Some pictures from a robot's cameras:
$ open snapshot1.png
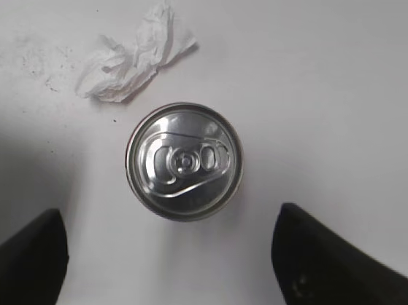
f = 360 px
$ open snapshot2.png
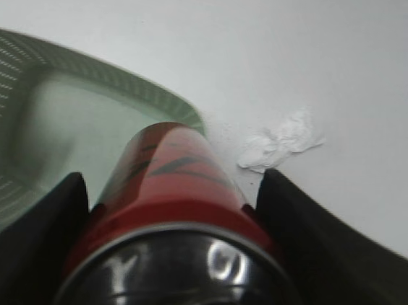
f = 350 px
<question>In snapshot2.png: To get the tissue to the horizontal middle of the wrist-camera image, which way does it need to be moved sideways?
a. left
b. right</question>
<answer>a</answer>
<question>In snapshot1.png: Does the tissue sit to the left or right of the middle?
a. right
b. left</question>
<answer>b</answer>
